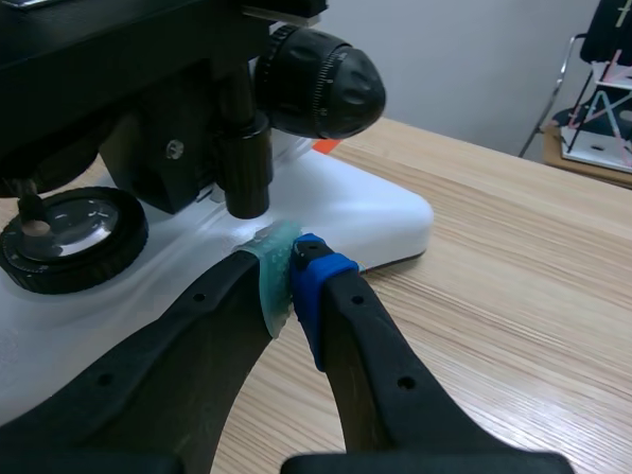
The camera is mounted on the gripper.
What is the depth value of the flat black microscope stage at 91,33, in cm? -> 10.6 centimeters.
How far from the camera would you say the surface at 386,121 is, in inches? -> 17.6 inches.
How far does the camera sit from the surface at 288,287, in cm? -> 12.6 centimeters.
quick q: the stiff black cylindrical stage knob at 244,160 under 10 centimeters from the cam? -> No.
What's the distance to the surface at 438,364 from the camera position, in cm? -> 24.1 centimeters.
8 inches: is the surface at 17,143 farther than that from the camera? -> No.
